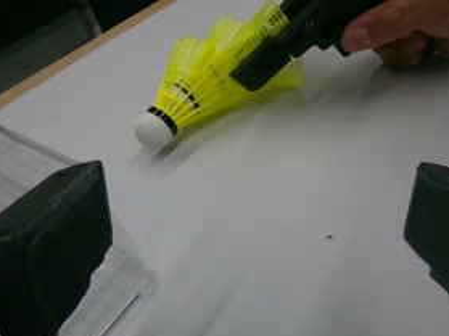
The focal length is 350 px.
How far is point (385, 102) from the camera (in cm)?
25.7
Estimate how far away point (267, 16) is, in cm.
24.8
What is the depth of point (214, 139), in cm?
26.7
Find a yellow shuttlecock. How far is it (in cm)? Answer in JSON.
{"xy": [200, 90], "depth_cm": 25.7}
